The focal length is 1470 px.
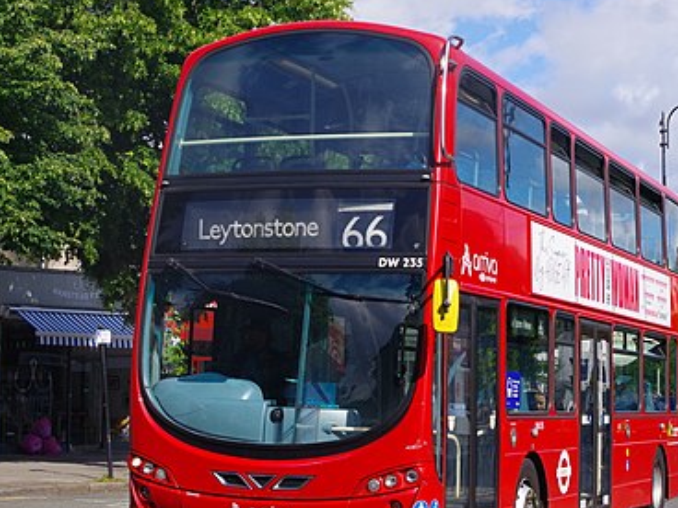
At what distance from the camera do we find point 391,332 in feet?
37.4

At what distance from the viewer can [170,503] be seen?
1157 centimetres

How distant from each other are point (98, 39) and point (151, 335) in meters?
15.6

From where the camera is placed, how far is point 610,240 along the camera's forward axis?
16887mm

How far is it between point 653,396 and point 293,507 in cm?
872

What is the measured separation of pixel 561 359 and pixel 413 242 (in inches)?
153

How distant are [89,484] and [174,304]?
48.1ft

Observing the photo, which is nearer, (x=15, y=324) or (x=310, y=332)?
(x=310, y=332)

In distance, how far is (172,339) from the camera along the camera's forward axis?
11919 millimetres

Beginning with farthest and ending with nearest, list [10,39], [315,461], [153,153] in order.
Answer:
[153,153] → [10,39] → [315,461]

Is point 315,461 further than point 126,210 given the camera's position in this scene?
No

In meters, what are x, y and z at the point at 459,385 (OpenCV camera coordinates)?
(0.99, 1.09, 12.05)

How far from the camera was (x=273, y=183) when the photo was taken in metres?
11.8

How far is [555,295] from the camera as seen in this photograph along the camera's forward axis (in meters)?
14.6

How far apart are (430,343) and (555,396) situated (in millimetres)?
3671

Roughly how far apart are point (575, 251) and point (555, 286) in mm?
893

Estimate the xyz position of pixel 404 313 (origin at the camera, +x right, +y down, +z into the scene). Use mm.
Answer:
(510, 467, 11430)

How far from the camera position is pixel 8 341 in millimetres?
35933

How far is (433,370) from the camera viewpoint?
11.4 meters

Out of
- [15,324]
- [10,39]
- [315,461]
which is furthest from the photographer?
[15,324]

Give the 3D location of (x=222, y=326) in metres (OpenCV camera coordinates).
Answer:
(-0.93, 0.58, 11.71)

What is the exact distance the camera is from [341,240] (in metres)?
11.6

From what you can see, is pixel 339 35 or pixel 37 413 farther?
pixel 37 413
